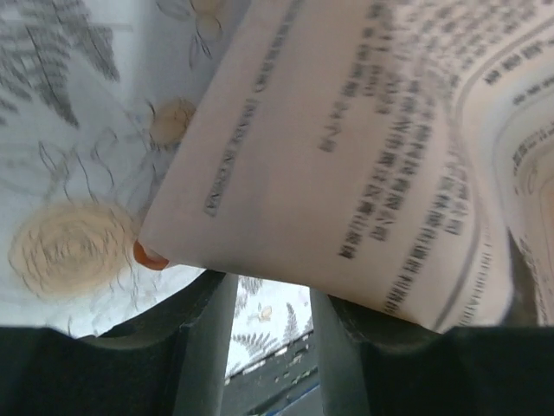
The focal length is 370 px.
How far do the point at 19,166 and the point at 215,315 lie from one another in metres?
0.074

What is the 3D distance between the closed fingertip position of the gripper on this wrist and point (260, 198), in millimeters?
44

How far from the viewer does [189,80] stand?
133 millimetres

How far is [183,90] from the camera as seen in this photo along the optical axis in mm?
133

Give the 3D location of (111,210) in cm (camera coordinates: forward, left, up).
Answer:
(13.5, 6.0, -0.1)

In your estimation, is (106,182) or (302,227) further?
(106,182)

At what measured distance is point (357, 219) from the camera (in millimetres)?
106

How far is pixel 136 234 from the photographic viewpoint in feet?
0.476

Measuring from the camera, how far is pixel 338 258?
106 millimetres

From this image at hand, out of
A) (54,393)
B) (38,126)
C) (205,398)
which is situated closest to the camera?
(54,393)

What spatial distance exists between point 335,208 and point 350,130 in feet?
0.078

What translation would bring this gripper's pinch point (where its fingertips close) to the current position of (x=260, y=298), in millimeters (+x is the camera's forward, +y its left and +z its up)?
(59, 8, -30)

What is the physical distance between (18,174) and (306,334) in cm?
20.0

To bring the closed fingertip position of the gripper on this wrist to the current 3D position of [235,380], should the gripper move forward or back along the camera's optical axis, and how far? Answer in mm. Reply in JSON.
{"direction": "forward", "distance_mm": 76}

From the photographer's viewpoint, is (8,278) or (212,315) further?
(8,278)

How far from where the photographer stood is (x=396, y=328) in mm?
77

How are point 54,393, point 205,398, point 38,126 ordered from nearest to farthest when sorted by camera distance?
point 54,393
point 205,398
point 38,126

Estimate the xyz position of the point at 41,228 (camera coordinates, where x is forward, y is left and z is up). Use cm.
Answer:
(12.3, 7.8, -0.7)

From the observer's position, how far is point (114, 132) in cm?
12.5

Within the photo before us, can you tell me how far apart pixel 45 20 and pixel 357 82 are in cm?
9.0

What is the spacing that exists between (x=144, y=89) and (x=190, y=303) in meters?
0.075

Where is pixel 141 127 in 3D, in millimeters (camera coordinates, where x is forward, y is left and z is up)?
(130, 47, 28)

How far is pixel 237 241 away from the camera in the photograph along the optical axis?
113 millimetres

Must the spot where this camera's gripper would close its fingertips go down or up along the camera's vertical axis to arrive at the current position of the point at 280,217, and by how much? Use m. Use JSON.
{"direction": "up", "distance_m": 0.017}

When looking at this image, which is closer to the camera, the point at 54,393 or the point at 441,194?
the point at 54,393

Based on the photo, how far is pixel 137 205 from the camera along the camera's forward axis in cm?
14.1

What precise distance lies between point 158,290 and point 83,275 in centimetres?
3.4
